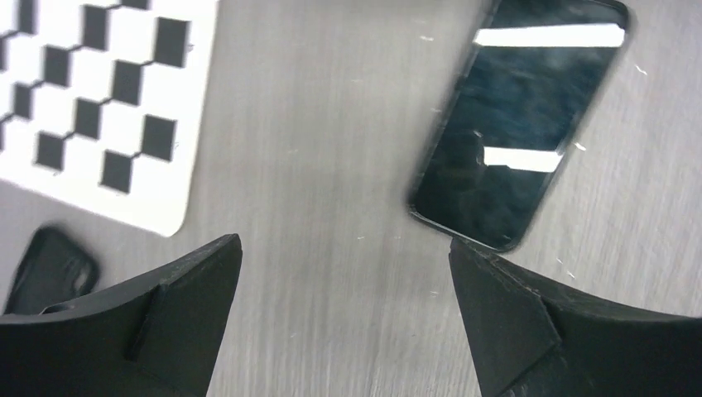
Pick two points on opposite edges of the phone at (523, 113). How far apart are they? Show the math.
Real span ≈ 7.5 cm
Opposite edges: (458, 80), (572, 138)
Span in pixels = sqrt((572 - 458)^2 + (138 - 80)^2) = 128 px
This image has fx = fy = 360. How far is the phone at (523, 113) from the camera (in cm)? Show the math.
Distance = focal length * real span / span in pixels = 360 * 7.5 / 128 = 21.1 cm
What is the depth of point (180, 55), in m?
0.269
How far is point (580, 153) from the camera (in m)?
0.209
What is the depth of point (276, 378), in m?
0.283
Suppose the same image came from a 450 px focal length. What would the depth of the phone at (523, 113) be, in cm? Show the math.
Distance = focal length * real span / span in pixels = 450 * 7.5 / 128 = 26.4 cm
